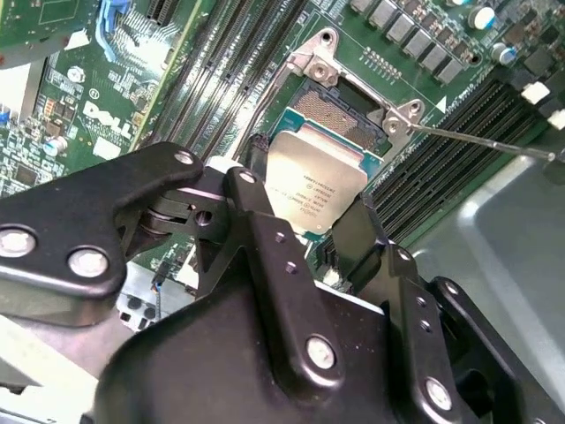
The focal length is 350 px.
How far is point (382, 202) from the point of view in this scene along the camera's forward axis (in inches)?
8.07

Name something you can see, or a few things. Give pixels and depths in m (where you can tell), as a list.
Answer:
- thin wire locking lever (481,142)
- cpu (316,187): 0.150 m

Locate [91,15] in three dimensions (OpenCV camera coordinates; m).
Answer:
(-0.077, -0.079, 0.140)

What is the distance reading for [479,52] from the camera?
159mm

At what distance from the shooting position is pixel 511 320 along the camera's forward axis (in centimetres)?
14.9

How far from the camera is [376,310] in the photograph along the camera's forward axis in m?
0.095

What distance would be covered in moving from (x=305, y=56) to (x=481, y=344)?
0.135 meters

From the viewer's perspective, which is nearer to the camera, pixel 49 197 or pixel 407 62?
pixel 49 197

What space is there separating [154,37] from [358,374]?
0.164 m

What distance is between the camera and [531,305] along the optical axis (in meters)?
0.145

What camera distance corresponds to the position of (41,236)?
6.1 centimetres

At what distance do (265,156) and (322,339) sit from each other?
0.085 meters

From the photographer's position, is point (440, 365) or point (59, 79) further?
point (59, 79)

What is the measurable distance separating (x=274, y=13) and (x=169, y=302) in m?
0.229

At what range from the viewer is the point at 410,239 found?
0.721 ft

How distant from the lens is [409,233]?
0.217 m

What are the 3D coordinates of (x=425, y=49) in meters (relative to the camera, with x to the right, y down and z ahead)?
(0.065, -0.072, 0.156)

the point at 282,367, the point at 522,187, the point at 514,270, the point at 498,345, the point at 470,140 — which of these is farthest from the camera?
the point at 522,187
